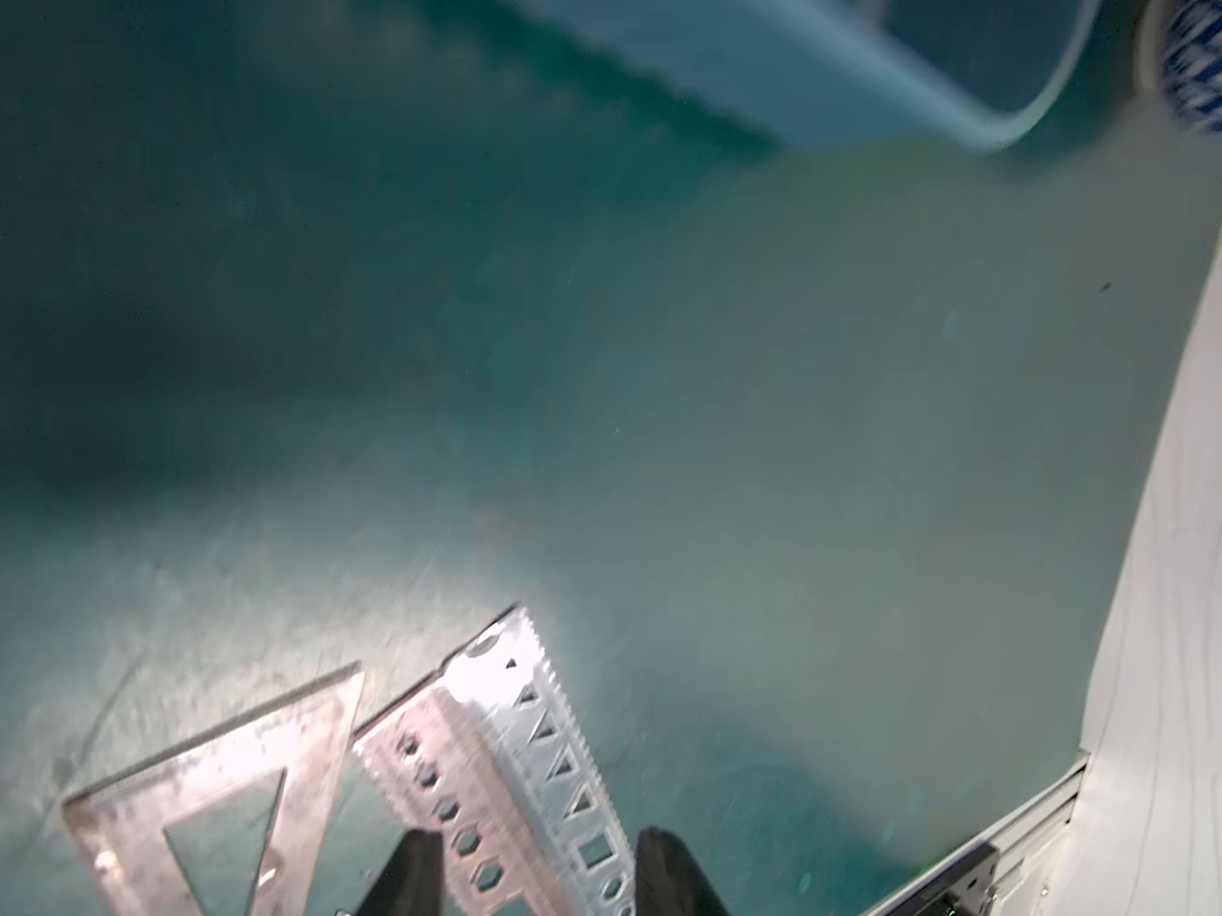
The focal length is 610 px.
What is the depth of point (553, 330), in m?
0.174
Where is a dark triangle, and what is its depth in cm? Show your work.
Position in the image: (219, 841)
Edge pixels: (169, 845), (259, 869)
Span in the image = √((259 - 169)² + (869 - 845)²) = 93 px
True span ≈ 2.3 cm
Distance from the camera = focal length · true span / span in the image = 610 · 2.3 / 93 = 15.1 cm
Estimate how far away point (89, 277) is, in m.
0.117
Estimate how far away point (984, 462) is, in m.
0.338
